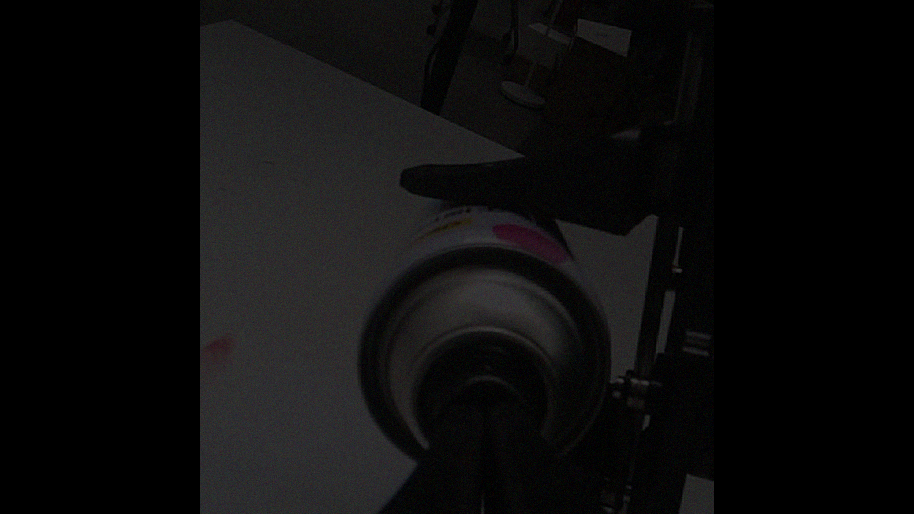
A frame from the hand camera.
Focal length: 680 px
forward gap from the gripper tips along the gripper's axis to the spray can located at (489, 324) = 0.03 m
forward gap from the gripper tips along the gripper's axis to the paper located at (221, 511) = 0.15 m
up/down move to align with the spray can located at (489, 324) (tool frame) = 0.02 m up
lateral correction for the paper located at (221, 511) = left
